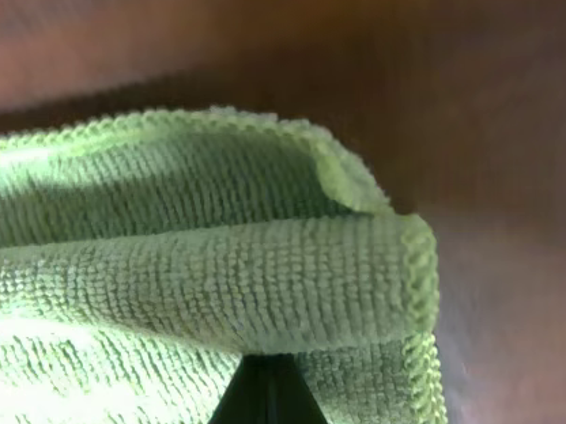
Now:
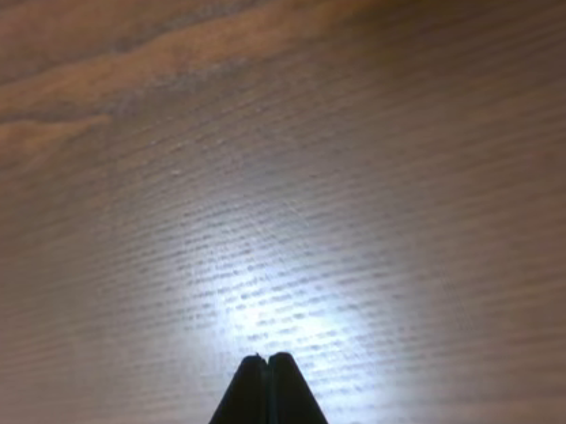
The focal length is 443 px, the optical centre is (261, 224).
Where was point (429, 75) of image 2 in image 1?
out of view
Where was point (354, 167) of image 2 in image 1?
out of view
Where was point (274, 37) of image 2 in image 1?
out of view
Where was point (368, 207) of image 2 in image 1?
out of view
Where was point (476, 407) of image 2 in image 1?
out of view
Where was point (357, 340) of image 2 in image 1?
out of view
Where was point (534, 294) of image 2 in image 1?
out of view
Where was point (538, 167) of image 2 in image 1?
out of view
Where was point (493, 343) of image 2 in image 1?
out of view
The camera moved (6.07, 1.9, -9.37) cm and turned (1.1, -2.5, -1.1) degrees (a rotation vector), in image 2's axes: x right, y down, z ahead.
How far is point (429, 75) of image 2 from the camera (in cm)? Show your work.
Same point in image 1: out of view, so can't triangulate
Estimated depth ≈ 14.5 cm
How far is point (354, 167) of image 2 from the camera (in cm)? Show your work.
Same point in image 1: out of view, so can't triangulate
Estimated depth ≈ 16.1 cm
